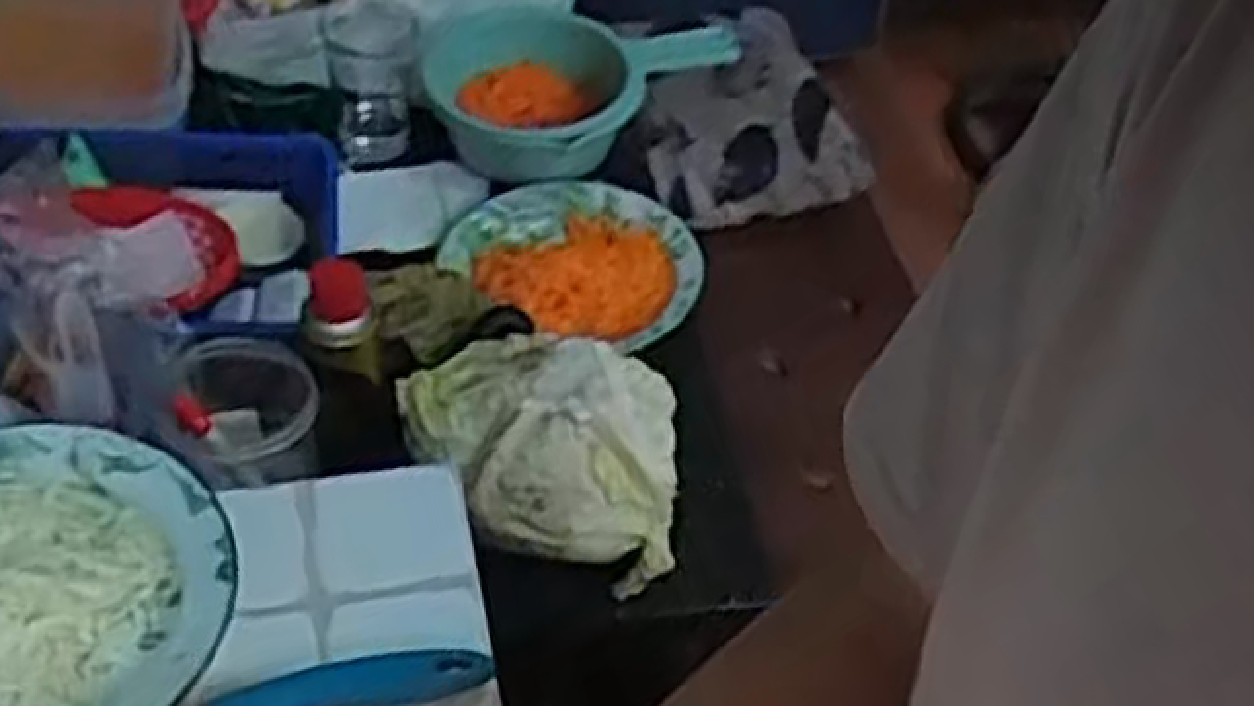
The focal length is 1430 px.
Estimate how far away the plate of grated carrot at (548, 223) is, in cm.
115.7
